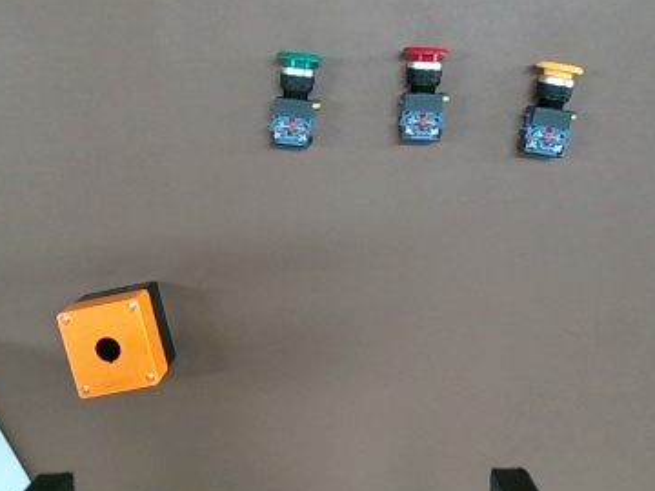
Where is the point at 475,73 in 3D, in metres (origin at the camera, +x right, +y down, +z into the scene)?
(0.128, -0.149, 0.605)

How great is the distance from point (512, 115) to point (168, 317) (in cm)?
36.2

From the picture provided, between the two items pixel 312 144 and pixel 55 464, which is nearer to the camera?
pixel 312 144

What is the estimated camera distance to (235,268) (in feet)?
2.12

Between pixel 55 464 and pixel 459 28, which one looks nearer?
pixel 459 28

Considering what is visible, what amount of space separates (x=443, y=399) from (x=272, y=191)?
25.2 centimetres

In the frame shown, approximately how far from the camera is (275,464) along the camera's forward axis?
687mm

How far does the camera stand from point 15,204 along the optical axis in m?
0.64

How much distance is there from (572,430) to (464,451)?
4.07 inches

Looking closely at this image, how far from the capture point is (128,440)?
0.69 metres

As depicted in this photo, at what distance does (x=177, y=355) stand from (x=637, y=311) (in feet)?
1.41

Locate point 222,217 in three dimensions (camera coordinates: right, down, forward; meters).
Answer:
(-0.095, -0.026, 0.638)

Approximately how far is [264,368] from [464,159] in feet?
0.88

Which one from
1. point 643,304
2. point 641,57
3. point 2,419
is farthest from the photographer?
point 2,419

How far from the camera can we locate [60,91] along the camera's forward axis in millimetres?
620

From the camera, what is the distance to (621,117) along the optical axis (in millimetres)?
608

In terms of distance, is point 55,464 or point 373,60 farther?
point 55,464

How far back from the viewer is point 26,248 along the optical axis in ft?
2.13

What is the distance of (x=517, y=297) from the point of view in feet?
2.11

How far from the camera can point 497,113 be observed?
611 millimetres

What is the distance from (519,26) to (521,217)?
0.17m

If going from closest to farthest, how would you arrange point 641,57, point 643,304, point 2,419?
point 641,57 < point 643,304 < point 2,419

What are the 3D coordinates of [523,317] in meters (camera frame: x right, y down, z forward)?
(0.180, 0.066, 0.648)
